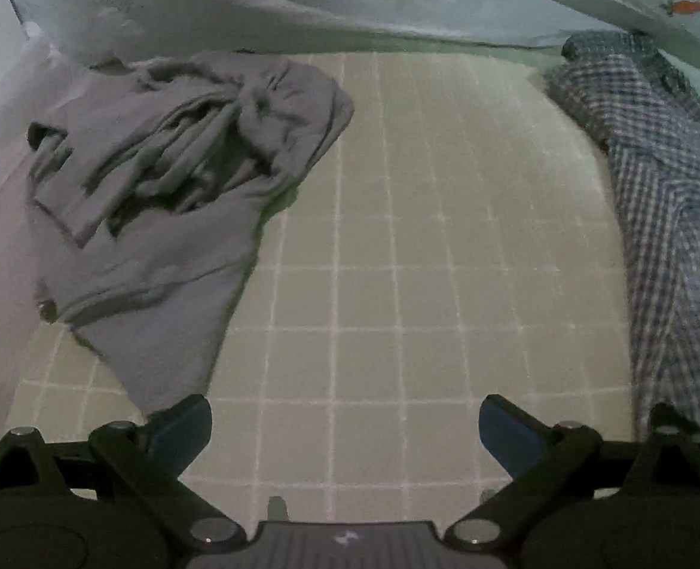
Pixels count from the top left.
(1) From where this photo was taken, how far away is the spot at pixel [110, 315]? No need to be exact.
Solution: 243 mm
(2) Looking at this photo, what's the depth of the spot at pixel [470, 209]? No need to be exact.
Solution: 324 mm
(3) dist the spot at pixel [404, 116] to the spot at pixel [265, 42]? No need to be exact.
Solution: 227 mm
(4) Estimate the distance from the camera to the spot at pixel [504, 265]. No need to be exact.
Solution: 291 mm
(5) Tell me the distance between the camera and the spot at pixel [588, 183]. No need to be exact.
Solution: 348 mm
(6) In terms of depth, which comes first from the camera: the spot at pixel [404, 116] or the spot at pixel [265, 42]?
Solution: The spot at pixel [404, 116]
